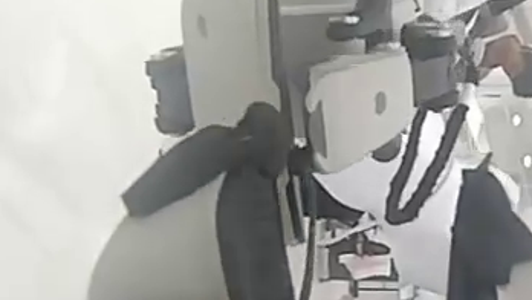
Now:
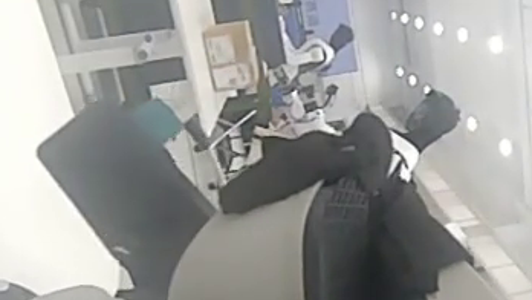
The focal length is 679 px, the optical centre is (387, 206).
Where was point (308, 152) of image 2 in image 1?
moved
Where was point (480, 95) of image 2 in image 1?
out of view
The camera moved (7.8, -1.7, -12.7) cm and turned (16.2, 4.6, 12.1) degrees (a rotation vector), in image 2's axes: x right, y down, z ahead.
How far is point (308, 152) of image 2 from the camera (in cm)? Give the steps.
Same point in image 1: it moved, so can't triangulate
Estimated depth ~ 12.4 cm
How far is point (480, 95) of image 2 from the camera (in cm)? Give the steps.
Same point in image 1: out of view, so can't triangulate
Estimated depth ~ 676.0 cm
